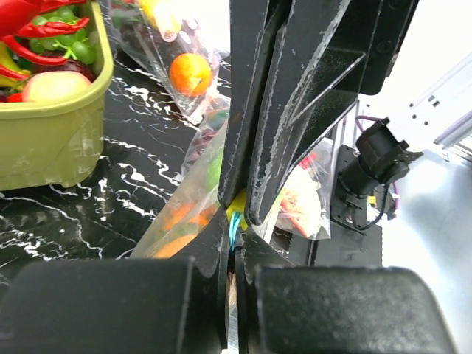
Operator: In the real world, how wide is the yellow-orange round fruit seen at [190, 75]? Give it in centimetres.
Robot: Something like 7.5 centimetres.
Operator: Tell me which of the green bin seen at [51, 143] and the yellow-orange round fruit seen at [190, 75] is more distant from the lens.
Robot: I think the yellow-orange round fruit.
